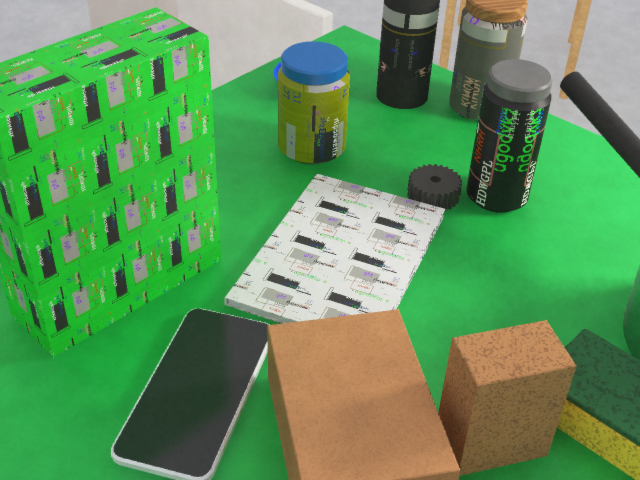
Is the book at pixel x=337, y=254 nearer to the camera than the box at pixel x=105, y=174, or the other way round?

the box

How far back from the lens is the phone at pixel x=193, y=397 in inches?

26 in

Camera distance of the jar at pixel x=483, y=48 in inches?

36 in

